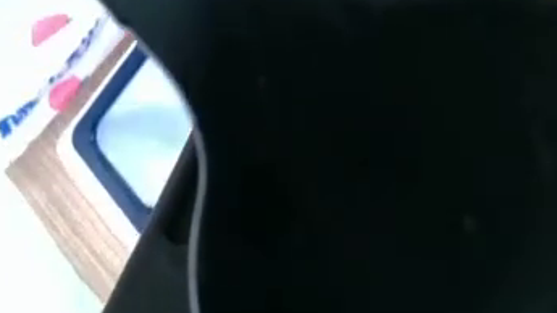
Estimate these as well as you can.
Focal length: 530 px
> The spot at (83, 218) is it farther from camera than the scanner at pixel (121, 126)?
Yep.
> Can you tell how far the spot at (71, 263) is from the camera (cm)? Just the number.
34.8
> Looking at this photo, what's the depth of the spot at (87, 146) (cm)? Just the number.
28.9
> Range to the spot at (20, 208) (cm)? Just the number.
37.0
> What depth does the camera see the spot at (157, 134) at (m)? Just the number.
0.277
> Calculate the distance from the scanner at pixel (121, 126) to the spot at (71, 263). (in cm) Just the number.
11.6
